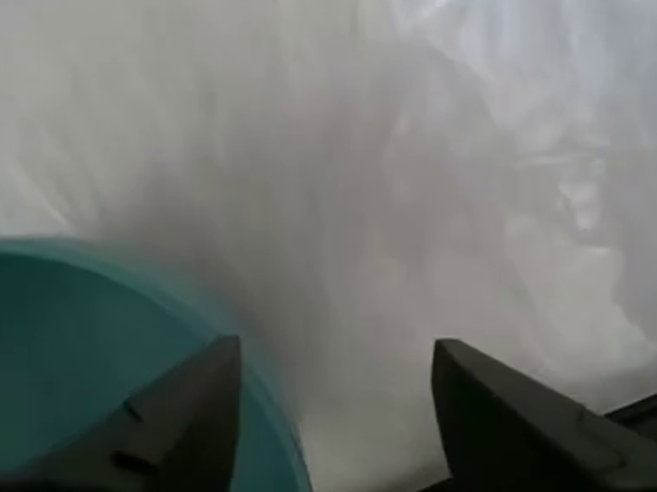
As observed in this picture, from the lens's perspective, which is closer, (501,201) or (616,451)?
(616,451)

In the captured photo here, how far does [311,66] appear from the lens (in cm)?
18.9

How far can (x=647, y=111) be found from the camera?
0.585 feet

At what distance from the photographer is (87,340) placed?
0.202 metres

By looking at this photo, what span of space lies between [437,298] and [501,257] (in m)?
0.025

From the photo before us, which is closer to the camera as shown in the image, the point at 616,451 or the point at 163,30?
the point at 616,451

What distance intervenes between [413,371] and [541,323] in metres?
0.045

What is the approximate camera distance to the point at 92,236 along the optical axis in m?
0.206

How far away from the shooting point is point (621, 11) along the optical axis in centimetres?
17.5

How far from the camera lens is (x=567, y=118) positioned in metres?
0.181

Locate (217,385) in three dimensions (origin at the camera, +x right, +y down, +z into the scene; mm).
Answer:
(-16, 21, 81)

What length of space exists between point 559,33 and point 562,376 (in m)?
0.109

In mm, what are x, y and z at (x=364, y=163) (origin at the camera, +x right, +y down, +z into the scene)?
(12, -27, 191)

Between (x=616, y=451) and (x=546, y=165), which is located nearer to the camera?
(x=616, y=451)

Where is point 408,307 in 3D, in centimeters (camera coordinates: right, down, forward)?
(2.7, 2.1, 19.6)

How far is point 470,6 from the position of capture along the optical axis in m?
0.180

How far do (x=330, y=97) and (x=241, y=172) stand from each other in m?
0.039

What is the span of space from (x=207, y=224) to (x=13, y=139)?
0.082m

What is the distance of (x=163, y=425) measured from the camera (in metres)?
0.067

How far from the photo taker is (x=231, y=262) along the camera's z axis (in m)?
0.202

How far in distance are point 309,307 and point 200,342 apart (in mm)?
42
